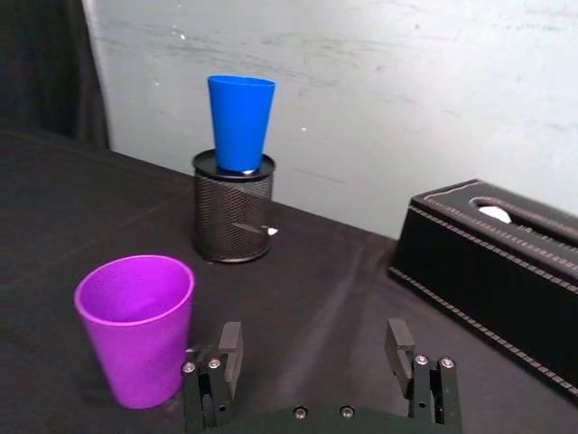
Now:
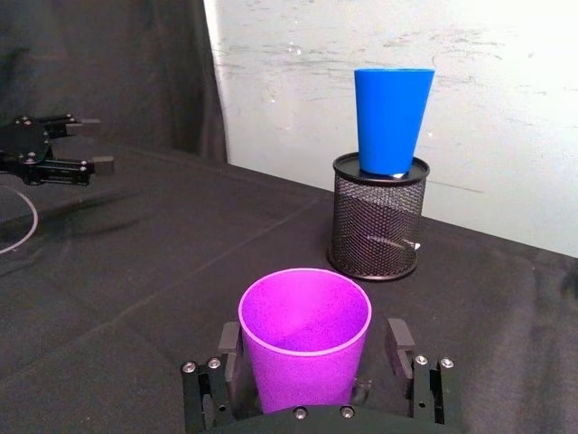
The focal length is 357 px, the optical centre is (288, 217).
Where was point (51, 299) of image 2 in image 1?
out of view
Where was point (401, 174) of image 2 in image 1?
[251, 171]
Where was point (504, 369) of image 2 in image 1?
[320, 328]
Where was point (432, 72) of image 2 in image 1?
[273, 86]
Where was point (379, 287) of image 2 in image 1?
[235, 268]
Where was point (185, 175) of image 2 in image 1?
[52, 159]
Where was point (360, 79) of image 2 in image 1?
[213, 87]
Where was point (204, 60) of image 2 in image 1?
[78, 30]
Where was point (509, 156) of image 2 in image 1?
[365, 153]
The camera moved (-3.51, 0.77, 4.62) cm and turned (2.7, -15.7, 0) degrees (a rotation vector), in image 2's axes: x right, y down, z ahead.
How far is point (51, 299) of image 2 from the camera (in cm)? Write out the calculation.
Match in image 1: out of view, so can't triangulate
Depth: about 30.5 cm
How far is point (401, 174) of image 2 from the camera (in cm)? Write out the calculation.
Match in image 1: (251, 171)
Lens distortion: small
Without the rotation = (251, 171) rotated by (-2.7, 15.7, 0) degrees = (350, 188)
Disparity in x = 350 - 401 = -51 px
Pixels from centre = 350 - 288 = 62 px
Depth = (focal length * move right - pixels from centre * move ahead) / disparity = (357 * (-3.51) - 62 * 4.62) / (-51) = (-1253.07 - 286.44) / (-51) = -1539.51 / (-51) = 30.2 cm
